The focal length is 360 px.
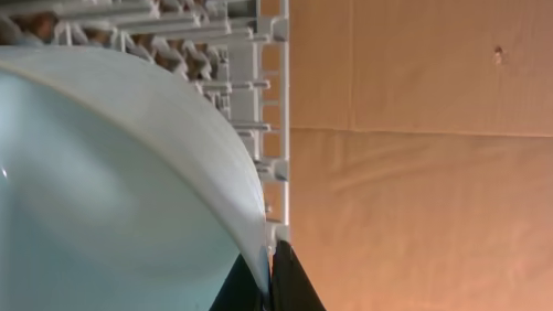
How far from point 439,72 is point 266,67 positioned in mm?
247

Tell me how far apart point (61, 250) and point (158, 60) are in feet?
0.817

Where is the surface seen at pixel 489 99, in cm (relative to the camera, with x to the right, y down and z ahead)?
(29.3, -7.7, 50.2)

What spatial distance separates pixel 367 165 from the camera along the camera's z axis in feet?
1.890

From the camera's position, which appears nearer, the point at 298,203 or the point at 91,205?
the point at 91,205

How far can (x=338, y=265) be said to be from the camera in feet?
2.073

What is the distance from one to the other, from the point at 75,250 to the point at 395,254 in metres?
0.543

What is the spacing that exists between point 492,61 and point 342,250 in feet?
1.201

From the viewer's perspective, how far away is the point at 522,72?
0.483 meters

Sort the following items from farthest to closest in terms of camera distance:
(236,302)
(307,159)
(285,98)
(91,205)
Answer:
1. (307,159)
2. (285,98)
3. (91,205)
4. (236,302)

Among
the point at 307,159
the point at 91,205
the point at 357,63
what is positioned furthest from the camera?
the point at 307,159

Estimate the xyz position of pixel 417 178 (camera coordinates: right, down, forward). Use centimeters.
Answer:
(21.4, 3.4, 55.6)

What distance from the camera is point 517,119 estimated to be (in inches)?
19.59

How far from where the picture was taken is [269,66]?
0.478 m

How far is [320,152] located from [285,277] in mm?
522

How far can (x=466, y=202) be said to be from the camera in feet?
1.783

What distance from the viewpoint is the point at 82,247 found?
0.146 meters

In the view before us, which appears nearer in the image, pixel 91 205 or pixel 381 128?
pixel 91 205

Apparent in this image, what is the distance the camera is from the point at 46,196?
0.139 meters

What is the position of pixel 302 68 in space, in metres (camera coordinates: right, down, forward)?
(0.042, -0.138, 0.570)

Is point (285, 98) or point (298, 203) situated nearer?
point (285, 98)

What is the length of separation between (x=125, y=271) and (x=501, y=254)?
567 millimetres

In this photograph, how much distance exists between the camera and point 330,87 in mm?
565
